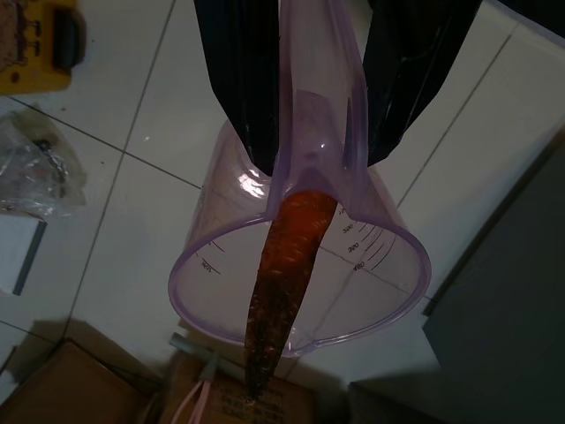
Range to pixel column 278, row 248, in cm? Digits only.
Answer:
8.9
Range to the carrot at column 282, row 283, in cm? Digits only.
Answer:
9.6
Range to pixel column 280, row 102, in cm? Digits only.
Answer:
8.2
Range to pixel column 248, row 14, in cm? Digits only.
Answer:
6.2
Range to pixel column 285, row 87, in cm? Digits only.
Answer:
8.5
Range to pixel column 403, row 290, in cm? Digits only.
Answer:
16.4
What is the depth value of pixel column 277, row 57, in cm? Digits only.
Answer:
6.9
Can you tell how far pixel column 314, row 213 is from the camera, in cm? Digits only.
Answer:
8.8
